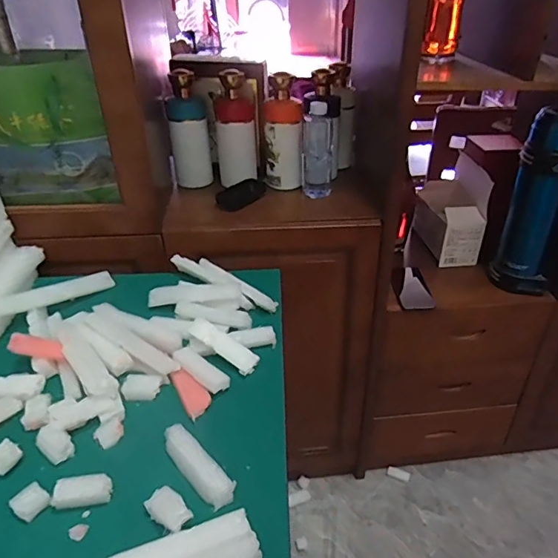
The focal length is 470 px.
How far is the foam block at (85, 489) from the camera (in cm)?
46.9
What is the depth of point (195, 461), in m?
0.485
